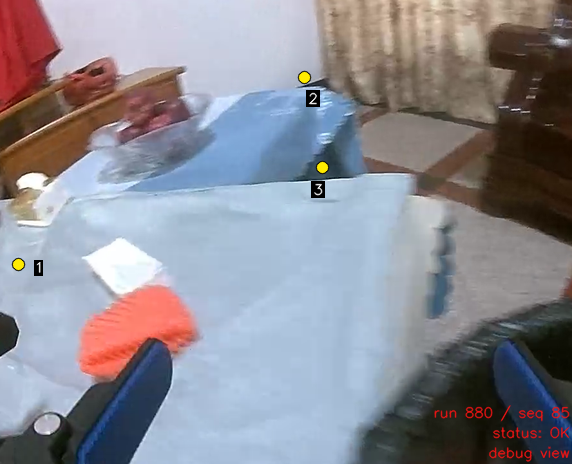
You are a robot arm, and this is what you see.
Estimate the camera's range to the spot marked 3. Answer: 97.2 centimetres
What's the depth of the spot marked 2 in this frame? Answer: 241.3 centimetres
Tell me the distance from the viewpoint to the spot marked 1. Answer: 53.8 centimetres
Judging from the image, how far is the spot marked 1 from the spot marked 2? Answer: 221.5 centimetres
